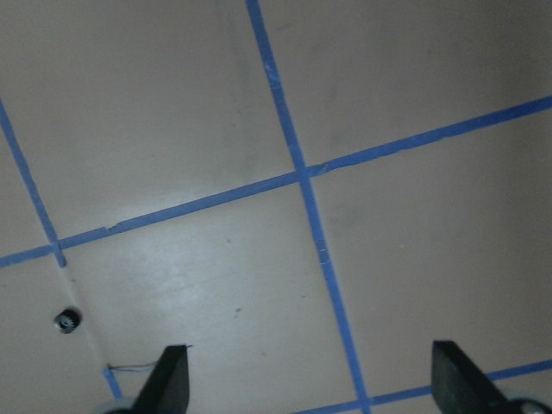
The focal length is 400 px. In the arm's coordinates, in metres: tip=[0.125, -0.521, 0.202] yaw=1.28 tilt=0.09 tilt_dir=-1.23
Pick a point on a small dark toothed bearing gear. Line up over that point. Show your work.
Small dark toothed bearing gear: at (67, 319)
Going straight down, the gripper lands at: (308, 232)
Gap right in the image ≈ -0.240 m
Gap up in the image ≈ -0.088 m
Image right, in the arm's axes = (cos(yaw), sin(yaw)) = (cos(1.28), sin(1.28)) = (0.287, 0.958)
Image up, in the arm's axes = (-sin(yaw), cos(yaw)) = (-0.958, 0.287)
Move = gap right × image right + gap up × image up = -0.240 × (0.287, 0.958) + (-0.088) × (-0.958, 0.287) = (0.015, -0.255) m
New position = tip + move = (0.125, -0.521) + (0.015, -0.255) = (0.140, -0.776) m
Length of the move = √(0.015² + (-0.255)²) = 0.255 m
Lined up before the move (within 0.02 m)? 0.255 ≥ 0.02, so no
